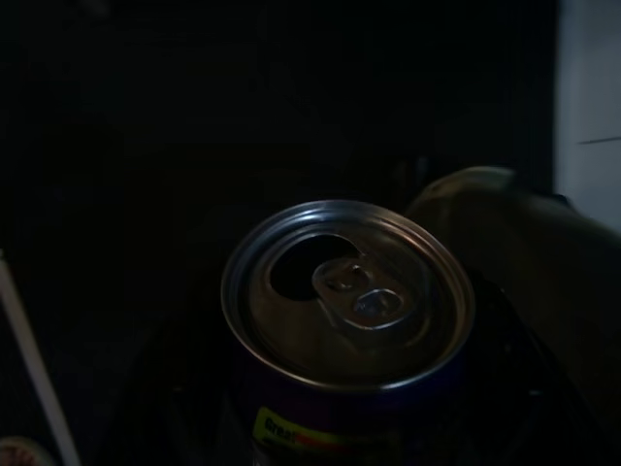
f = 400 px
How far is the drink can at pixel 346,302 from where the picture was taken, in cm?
7.5
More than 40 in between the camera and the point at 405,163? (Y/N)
N
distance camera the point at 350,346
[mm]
70
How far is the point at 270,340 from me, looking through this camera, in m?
0.070
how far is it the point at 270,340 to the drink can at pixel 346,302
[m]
0.016
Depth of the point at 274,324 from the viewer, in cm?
7.3
